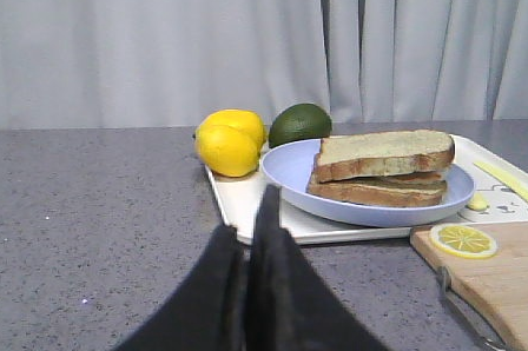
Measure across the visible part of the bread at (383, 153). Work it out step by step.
Actual size: about 13.9 cm
Edge pixels: (315, 160), (454, 146)
Apparent size = sqrt((454 - 315)^2 + (160 - 146)^2) = 140 px
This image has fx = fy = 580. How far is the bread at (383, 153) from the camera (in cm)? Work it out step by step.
Distance from the camera = focal length * actual size / apparent size = 580 * 13.9 / 140 = 57.6 cm
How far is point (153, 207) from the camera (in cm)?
59.1
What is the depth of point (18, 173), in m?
0.658
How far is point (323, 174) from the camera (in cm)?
58.2
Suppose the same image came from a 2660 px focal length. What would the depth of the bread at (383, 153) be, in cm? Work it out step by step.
Distance from the camera = focal length * actual size / apparent size = 2660 * 13.9 / 140 = 264.1 cm
